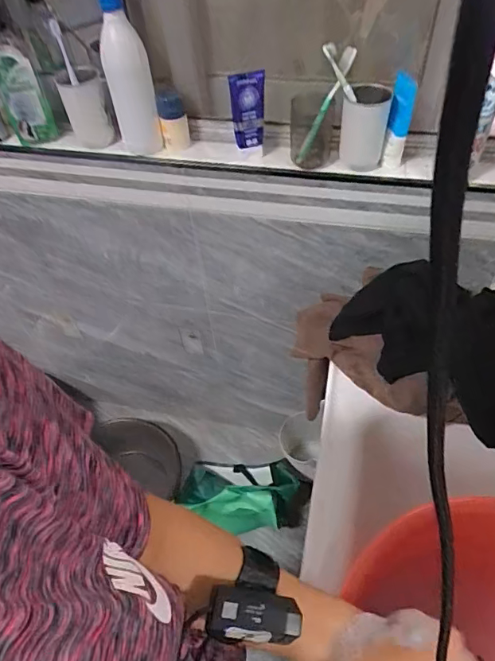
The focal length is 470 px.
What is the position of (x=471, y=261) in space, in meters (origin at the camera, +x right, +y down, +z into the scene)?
(0.456, -0.140, 0.955)

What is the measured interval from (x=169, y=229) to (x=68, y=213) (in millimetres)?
239

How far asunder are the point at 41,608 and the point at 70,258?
1.129 metres

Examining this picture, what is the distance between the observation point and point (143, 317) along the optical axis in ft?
4.589

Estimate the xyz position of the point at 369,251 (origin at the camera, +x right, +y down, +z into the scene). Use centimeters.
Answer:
(25.5, -16.3, 98.8)

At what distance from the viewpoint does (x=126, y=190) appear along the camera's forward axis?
1033 mm

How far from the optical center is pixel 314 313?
2.832ft

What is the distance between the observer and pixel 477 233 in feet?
2.966

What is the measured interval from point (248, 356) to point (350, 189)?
2.059ft

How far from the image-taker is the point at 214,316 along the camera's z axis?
130.5cm

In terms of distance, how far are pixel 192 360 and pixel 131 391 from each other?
0.378m

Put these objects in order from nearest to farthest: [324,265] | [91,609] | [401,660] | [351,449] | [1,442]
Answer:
[1,442] < [91,609] < [401,660] < [351,449] < [324,265]

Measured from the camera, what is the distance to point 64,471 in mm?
282

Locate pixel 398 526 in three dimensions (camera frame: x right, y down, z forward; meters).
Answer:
(0.185, 0.241, 0.564)

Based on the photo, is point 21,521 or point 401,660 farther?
point 401,660

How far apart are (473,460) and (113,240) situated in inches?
35.60

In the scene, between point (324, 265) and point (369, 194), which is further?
point (324, 265)

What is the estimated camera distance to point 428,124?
918mm

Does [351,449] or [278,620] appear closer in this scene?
[278,620]

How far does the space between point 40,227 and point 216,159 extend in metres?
0.475

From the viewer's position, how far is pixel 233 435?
1758 millimetres

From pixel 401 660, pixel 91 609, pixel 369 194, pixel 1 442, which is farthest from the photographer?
pixel 369 194

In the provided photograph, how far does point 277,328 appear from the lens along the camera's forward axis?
1.270 metres
